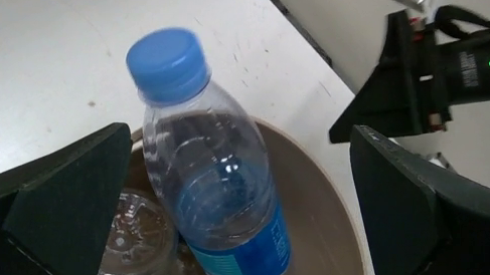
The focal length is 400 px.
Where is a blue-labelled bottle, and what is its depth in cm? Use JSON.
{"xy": [204, 151], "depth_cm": 18.7}
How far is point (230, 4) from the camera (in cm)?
66.2
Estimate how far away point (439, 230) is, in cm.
7.9
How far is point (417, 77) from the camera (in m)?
0.313
